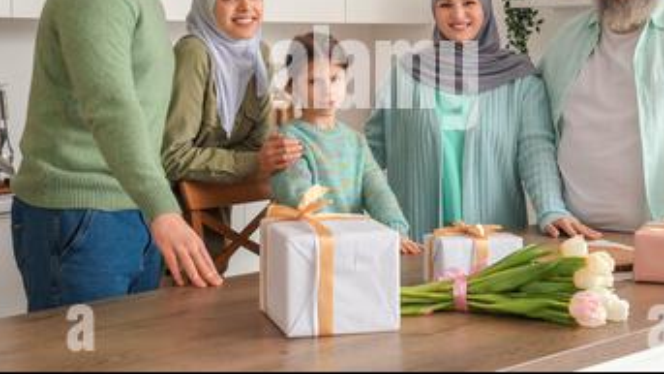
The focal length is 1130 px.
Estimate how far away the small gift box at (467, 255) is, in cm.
174.2
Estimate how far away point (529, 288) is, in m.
1.58
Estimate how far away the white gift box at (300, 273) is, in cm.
147.0
